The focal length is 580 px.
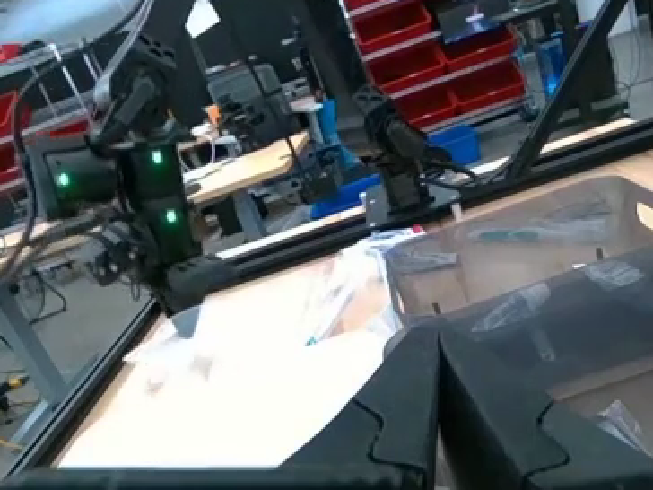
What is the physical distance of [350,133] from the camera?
27.90 inches

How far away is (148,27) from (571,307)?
0.453 meters

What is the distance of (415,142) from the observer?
2.398 feet

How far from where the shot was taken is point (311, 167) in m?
2.324

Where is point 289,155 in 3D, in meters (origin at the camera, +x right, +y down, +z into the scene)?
(-0.133, -0.341, 2.254)

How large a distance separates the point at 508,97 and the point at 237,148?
98.50 inches

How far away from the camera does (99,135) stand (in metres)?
0.537

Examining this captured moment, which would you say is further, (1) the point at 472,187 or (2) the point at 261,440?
(1) the point at 472,187

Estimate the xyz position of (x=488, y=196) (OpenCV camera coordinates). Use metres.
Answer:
(0.208, -0.062, 0.725)

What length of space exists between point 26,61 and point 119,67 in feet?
14.528

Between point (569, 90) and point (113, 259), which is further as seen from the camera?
point (569, 90)

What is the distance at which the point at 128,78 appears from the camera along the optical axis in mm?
545

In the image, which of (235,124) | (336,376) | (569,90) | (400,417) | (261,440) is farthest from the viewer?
(235,124)

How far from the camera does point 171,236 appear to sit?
0.568 m

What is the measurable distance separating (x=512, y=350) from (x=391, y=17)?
4.446 m

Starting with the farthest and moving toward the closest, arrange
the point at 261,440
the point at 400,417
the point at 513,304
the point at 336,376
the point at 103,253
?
the point at 103,253 → the point at 336,376 → the point at 261,440 → the point at 513,304 → the point at 400,417

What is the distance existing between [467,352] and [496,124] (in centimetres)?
468.0

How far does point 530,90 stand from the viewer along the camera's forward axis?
4391 millimetres

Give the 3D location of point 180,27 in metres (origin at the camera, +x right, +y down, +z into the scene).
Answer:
(-0.138, -0.208, 0.578)

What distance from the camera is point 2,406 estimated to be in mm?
3130

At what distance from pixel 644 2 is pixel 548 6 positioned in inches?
124.28

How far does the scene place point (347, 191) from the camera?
2.319m

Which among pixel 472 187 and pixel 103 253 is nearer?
pixel 103 253
